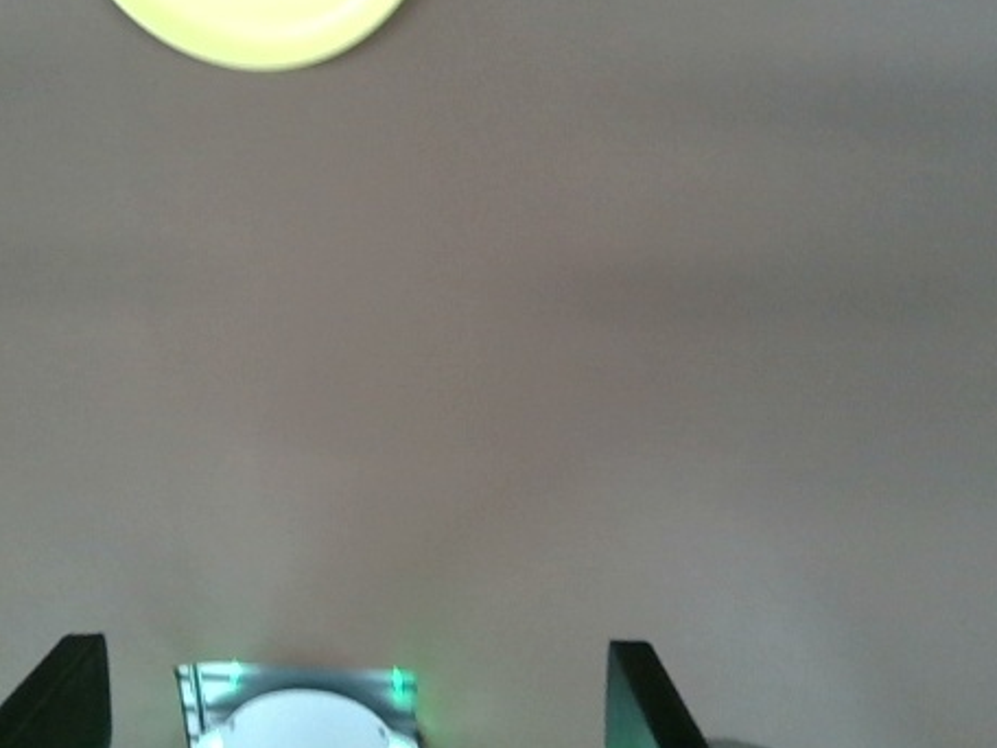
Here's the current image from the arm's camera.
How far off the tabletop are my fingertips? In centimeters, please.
The drop is 35.2 cm.

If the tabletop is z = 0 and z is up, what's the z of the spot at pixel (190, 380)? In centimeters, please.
It's 0.0 cm up.

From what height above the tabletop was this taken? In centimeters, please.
It's 46.5 cm up.

